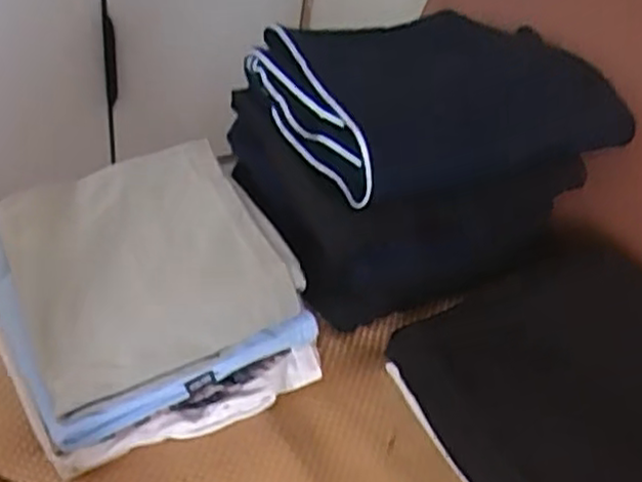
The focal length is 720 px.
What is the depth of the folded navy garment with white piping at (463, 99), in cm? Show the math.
Edges: (272, 123), (617, 91)
Actual size ≈ 33.1 cm
Size in the image = √((617 − 272)² + (123 − 91)²) = 346 px
Depth = focal length × actual size ÷ size in the image = 720 × 33.1 ÷ 346 = 68.9 cm
